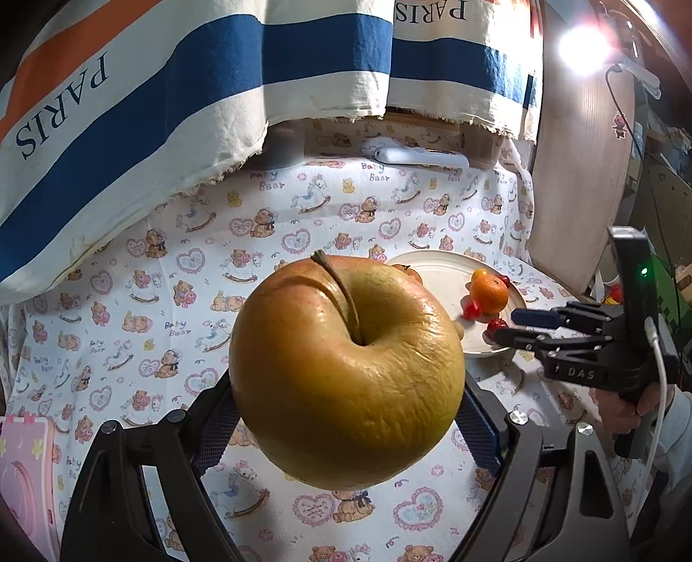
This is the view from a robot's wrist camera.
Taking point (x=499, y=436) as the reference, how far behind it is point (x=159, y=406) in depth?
About 12.3 centimetres.
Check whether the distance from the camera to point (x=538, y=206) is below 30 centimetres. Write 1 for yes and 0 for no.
0
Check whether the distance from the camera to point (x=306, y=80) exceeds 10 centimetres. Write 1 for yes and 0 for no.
1
